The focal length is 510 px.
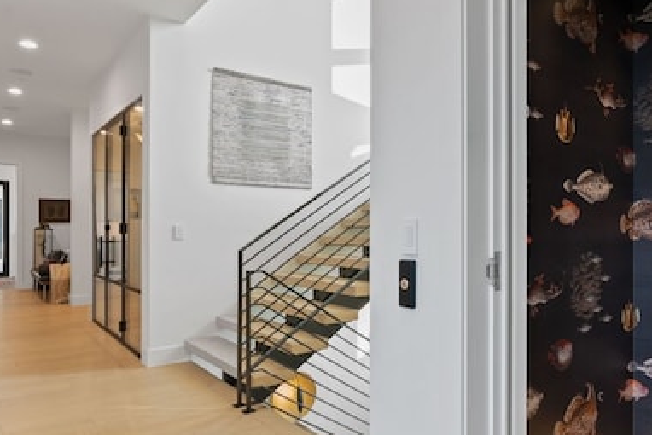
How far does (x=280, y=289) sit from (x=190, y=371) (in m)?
1.02

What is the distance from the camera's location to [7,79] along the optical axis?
6737mm

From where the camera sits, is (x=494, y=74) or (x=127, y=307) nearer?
(x=494, y=74)

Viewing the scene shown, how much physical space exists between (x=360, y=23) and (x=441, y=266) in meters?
5.34

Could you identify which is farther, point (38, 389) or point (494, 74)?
point (38, 389)

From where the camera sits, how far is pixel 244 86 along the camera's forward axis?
4.89 meters

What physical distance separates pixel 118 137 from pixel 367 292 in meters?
3.18

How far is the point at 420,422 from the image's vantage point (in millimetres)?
1567

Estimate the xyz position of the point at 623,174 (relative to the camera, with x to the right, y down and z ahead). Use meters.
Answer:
(1.41, -0.20, 2.29)

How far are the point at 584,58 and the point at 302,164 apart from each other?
338cm

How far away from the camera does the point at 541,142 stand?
1.91m

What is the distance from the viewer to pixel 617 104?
226 cm

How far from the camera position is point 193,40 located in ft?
15.3

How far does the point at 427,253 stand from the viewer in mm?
1546

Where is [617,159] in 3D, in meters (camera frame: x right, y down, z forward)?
(1.35, -0.27, 2.26)

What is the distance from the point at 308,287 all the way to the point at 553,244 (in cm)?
258

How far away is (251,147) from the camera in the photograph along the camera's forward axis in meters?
4.91

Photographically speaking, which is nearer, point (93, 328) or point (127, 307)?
point (127, 307)

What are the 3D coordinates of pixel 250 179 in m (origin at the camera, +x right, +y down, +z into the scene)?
(-0.68, -0.34, 4.91)

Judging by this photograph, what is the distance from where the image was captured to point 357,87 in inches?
225

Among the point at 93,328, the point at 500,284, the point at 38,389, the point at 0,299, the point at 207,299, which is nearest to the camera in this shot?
the point at 500,284

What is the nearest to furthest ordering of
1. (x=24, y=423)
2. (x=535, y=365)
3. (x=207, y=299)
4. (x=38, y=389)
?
(x=535, y=365), (x=24, y=423), (x=38, y=389), (x=207, y=299)

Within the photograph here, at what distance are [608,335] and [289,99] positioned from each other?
12.4 feet
